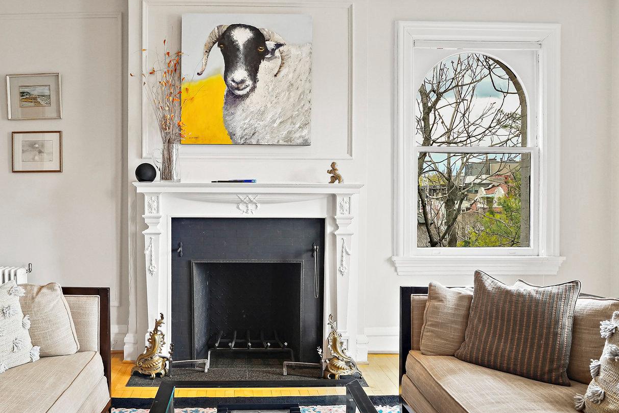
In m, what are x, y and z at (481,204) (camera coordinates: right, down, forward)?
(1.24, -0.01, 3.92)

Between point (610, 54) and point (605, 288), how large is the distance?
1674 mm

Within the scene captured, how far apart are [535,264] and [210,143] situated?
8.10ft

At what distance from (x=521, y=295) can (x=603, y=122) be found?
2196 millimetres

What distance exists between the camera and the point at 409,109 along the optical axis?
3.71 m

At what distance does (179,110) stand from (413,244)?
6.26 feet

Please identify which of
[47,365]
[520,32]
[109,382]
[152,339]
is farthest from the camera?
[520,32]

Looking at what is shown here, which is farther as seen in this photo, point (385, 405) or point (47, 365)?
point (385, 405)

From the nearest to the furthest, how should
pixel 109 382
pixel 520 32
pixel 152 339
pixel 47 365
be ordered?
pixel 47 365, pixel 109 382, pixel 152 339, pixel 520 32

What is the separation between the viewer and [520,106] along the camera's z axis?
3936 millimetres

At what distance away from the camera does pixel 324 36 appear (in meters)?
3.45

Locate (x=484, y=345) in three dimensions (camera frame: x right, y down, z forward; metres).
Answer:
(0.74, 0.59, 2.30)

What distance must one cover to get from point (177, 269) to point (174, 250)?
135mm

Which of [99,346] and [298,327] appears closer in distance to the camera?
[99,346]

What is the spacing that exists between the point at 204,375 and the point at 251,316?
1.99 feet

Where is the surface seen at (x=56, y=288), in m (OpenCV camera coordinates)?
(-1.21, 0.39, 2.28)

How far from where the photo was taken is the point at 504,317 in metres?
2.29

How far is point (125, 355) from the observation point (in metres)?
3.31

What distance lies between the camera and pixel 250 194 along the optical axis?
3.27 meters

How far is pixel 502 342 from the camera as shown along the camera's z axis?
2.26 m

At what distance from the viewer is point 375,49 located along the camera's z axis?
3.63 metres

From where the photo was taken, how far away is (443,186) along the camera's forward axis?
386 cm

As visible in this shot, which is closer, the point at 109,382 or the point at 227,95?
the point at 109,382
